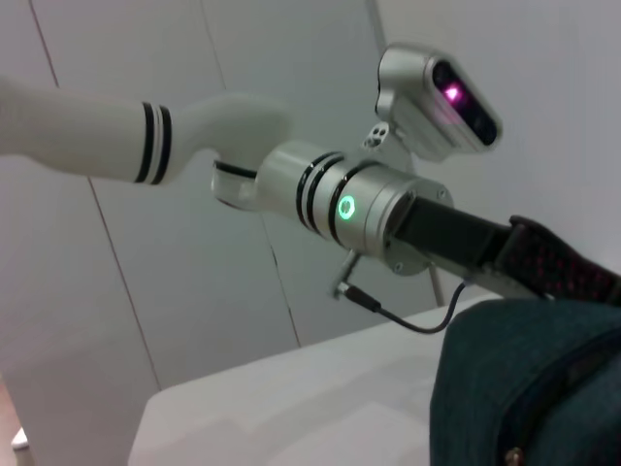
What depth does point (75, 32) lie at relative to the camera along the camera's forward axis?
1330mm

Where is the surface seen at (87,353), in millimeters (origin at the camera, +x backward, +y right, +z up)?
(-1341, -519, -269)

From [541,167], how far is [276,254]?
721 mm

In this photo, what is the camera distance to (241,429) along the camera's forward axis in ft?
1.69

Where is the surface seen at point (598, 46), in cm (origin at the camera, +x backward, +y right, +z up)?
(-63.2, 29.9, 20.1)

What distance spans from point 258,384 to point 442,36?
678 mm

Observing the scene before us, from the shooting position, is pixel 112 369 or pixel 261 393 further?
pixel 112 369

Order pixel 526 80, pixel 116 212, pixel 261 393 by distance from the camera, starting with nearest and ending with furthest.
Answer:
pixel 261 393 → pixel 526 80 → pixel 116 212

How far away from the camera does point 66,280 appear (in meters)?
1.32

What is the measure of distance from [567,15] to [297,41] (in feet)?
2.59

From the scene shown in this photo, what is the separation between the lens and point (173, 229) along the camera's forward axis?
4.448 ft

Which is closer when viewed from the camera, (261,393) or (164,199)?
(261,393)

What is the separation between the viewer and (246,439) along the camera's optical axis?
19.50 inches

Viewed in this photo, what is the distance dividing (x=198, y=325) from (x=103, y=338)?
0.21 metres

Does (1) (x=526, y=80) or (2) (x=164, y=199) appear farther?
(2) (x=164, y=199)

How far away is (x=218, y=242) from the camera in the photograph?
136.9cm

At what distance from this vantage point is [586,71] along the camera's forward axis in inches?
26.02

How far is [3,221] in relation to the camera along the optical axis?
4.264 ft

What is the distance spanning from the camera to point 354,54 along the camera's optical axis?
136.1 cm

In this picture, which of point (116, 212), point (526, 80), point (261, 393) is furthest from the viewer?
point (116, 212)

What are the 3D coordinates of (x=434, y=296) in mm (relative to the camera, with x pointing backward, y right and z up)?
(-1428, 284, -149)

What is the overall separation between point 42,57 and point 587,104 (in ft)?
3.80

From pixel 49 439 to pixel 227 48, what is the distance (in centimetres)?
98.2
